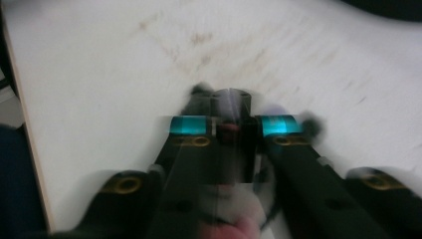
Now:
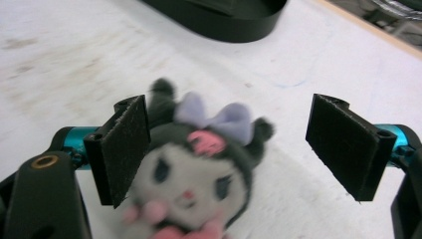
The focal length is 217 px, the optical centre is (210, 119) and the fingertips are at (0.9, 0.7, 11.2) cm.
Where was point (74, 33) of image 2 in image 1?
[243, 25]
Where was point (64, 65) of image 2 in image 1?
[236, 56]
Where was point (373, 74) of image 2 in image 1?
out of view
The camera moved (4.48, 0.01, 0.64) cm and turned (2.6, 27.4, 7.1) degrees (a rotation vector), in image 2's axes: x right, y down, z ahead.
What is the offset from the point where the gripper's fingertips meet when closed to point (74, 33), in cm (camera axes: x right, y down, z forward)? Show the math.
In image 1: (243, 25)
Lens distortion: small
Corrected for the turn = (243, 25) rotated by (-2.6, -27.4, -7.1) degrees = (125, 35)
Disparity in x = 125 - 74 = 51 px
Pixels from centre = 125 - 210 = -85 px
Depth = (focal length * move right - pixels from centre * move ahead) / disparity = (217 * 4.48 - (-85) * 0.64) / 51 = (972.16 - (-54.4)) / 51 = 1026.56 / 51 = 20.1 cm
Right of the camera ~ -12.7 cm
Down from the camera ~ -8.1 cm
From the fingertips = (right, down, depth) - fingertips = (-12.7, -8.1, 20.1) - (0.9, 0.7, 11.2) = (-13.6, -8.8, 8.9) cm
Between the fingers? no
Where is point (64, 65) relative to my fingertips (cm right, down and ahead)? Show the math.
In image 1: (236, 56)
Lens distortion: small
Corrected for the turn = (236, 56) rotated by (-2.6, -27.4, -7.1) degrees = (121, 67)
Disparity in x = 121 - 64 = 57 px
Pixels from centre = 121 - 210 = -89 px
Depth = (focal length * move right - pixels from centre * move ahead) / disparity = (217 * 4.48 - (-89) * 0.64) / 57 = (972.16 - (-56.96)) / 57 = 1029.12 / 57 = 18.1 cm
Right of the camera ~ -12.3 cm
Down from the camera ~ -4.6 cm
From the fingertips = (right, down, depth) - fingertips = (-12.3, -4.6, 18.1) - (0.9, 0.7, 11.2) = (-13.2, -5.3, 6.9) cm
Between the fingers? no
